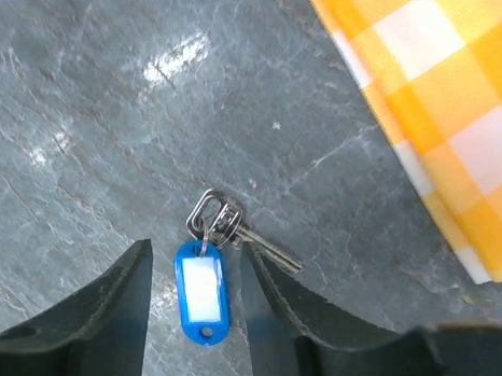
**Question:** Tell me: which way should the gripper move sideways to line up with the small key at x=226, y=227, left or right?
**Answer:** Right

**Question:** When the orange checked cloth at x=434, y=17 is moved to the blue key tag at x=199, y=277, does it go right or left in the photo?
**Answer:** Left

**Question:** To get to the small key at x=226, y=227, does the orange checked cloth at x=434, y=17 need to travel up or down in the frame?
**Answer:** Down

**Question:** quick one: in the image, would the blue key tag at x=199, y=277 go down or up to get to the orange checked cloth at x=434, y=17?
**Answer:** Up

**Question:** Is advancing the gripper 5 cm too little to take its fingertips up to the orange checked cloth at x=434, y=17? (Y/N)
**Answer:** Y

